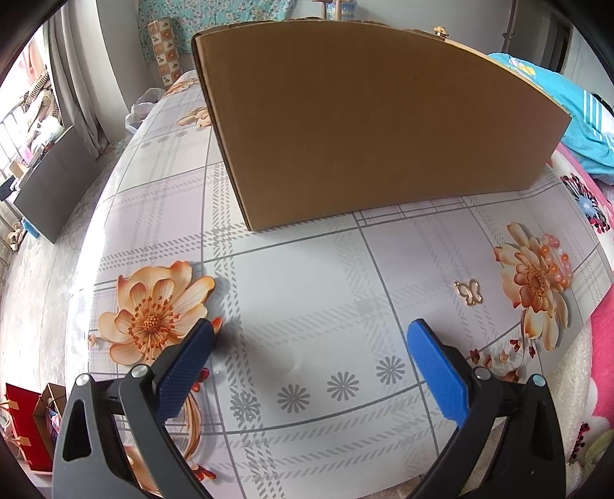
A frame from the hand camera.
Where along the depth axis is the spot at pixel column 138, row 118, counting from the camera?
A: 57.0 cm B: 100.4 cm C: 311.3 cm D: 176.8 cm
B
I'd like the distance from the camera to the little gold butterfly at pixel column 467, row 291.
A: 12.0 cm B: 37.9 cm C: 21.4 cm
A
Depth estimate for the big cardboard box at pixel column 368, row 119, please.
A: 4.9 cm B: 8.6 cm C: 15.2 cm
B
depth of the spot at pixel column 295, row 185
A: 11.5 cm B: 3.8 cm C: 6.6 cm D: 20.1 cm
A
